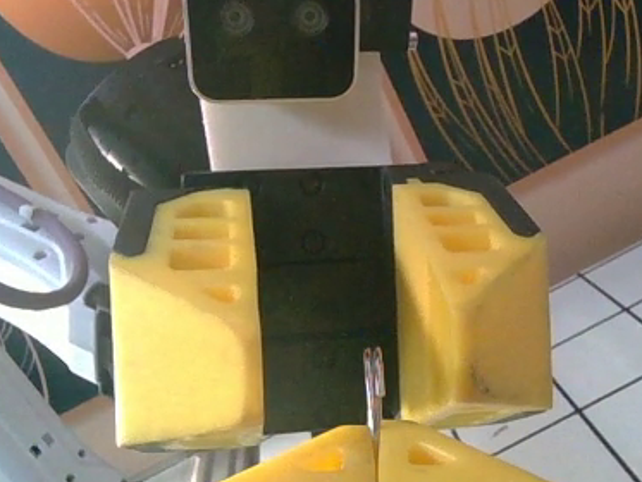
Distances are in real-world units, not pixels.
### Give me the direct distance from pixel (625, 159) to pixel (315, 331).
Looks like 70.4cm.

### Please report the distance between the lens and pixel (181, 412).
Its depth is about 10.6cm.

### Measure how far pixel (181, 412) and pixel (138, 322) are from each other.
My estimate is 1.6cm.

### Estimate the distance from the camera to pixel (288, 424).
That's 17.6cm.

### How far is pixel (625, 159) from where the picture was taken?
It's 77.1cm away.

### At what distance from the camera does pixel (200, 463) appear?
It's 77.7cm away.

